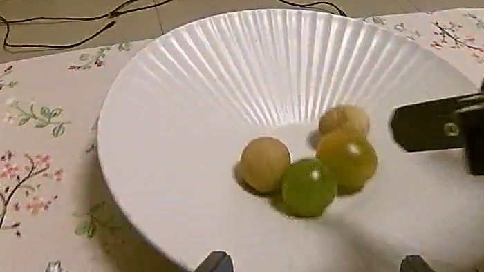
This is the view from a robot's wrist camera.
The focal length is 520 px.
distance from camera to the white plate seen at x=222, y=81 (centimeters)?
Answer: 29 centimeters.
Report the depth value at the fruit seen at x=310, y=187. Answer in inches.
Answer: 10 inches.
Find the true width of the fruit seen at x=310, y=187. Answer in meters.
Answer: 0.03 meters.
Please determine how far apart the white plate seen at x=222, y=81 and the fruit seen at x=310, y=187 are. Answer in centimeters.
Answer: 9 centimeters.
